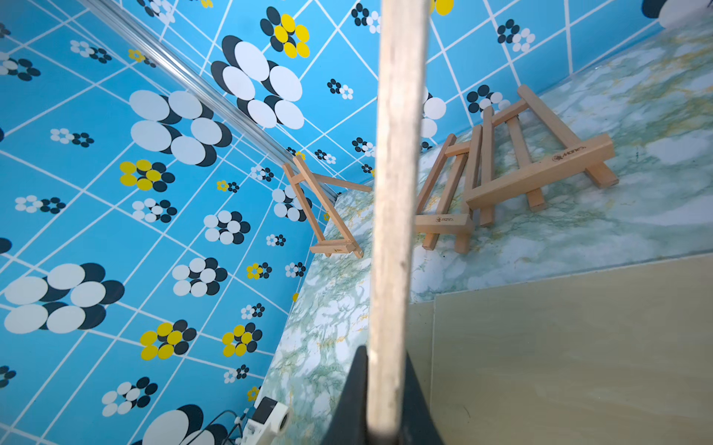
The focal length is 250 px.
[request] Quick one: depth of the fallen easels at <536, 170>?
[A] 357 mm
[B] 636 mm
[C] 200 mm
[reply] A
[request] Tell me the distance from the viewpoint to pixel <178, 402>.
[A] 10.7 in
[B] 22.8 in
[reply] B
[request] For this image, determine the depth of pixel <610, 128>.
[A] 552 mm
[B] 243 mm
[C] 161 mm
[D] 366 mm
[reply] D
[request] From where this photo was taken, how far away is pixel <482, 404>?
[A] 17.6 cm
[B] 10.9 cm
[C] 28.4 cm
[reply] C
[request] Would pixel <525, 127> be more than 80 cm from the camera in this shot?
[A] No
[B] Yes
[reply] A
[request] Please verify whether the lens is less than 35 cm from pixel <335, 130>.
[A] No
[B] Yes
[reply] A
